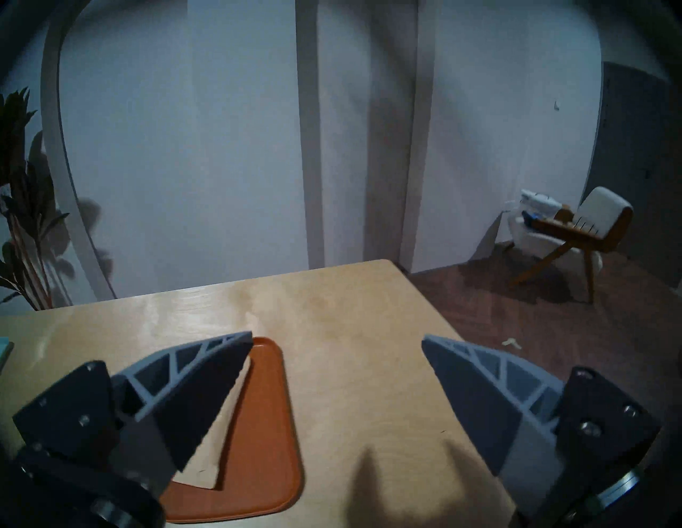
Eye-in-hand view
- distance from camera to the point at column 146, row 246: 4.8 feet
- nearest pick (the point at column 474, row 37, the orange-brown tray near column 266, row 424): The orange-brown tray near column 266, row 424
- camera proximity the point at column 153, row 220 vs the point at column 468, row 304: The point at column 153, row 220
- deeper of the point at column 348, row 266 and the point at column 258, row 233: The point at column 258, row 233
